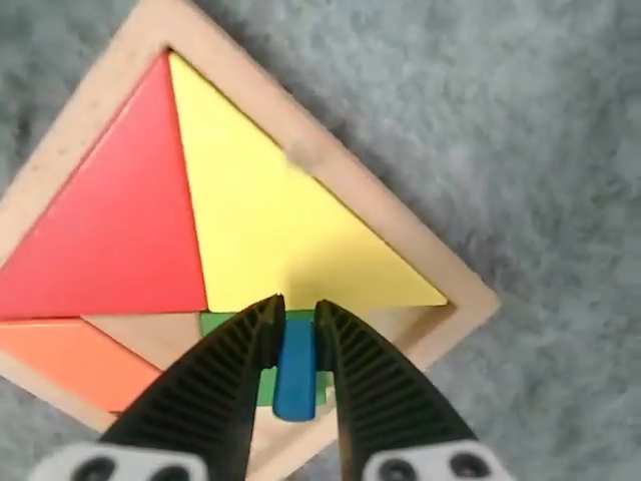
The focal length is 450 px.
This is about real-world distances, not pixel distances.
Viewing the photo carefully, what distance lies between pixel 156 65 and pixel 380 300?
0.085 m

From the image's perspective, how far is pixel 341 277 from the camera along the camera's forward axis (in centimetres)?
12.9

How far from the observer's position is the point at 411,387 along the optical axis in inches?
3.68

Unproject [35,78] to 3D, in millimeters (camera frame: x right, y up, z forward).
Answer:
(-71, 40, 116)

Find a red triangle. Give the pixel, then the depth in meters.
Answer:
(110,221), 0.122 meters

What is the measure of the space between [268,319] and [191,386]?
25 millimetres

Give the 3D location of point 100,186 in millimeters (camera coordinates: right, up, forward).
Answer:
(-56, 12, 118)

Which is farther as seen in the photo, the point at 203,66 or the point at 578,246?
the point at 578,246

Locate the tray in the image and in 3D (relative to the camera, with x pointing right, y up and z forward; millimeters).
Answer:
[341,175], at (7, 15, 118)

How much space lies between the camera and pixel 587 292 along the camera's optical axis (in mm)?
143

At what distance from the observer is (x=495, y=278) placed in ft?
0.461

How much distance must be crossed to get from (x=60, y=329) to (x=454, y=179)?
0.123 metres

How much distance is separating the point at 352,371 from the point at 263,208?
0.157 feet

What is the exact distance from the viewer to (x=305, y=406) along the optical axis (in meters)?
0.105

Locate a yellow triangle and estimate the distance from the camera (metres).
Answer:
(269, 221), 0.122 metres

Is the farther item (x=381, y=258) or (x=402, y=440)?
(x=381, y=258)

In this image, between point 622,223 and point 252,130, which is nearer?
point 252,130

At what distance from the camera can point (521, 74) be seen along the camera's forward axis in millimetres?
117

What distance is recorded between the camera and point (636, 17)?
0.112 m

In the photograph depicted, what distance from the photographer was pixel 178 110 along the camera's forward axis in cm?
11.0
